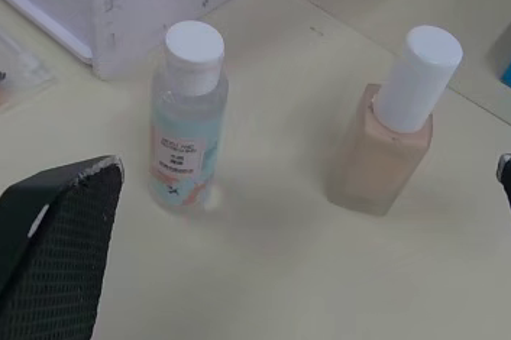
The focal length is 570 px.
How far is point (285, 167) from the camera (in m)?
0.307
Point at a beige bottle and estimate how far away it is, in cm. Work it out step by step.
Location: (387, 143)
Edges: (359, 104), (432, 135)
Span in the image = sqrt((432 - 359)^2 + (135 - 104)^2) = 79 px
True span: about 3.6 cm
Depth = focal length * true span / span in the image = 570 * 3.6 / 79 = 26.0 cm
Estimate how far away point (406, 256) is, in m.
0.283
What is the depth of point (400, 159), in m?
0.261
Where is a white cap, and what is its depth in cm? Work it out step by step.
Location: (429, 61)
Edges: (392, 130), (443, 31)
Span in the image = sqrt((443 - 392)^2 + (130 - 31)^2) = 111 px
True span: about 4.8 cm
Depth = focal length * true span / span in the image = 570 * 4.8 / 111 = 24.6 cm
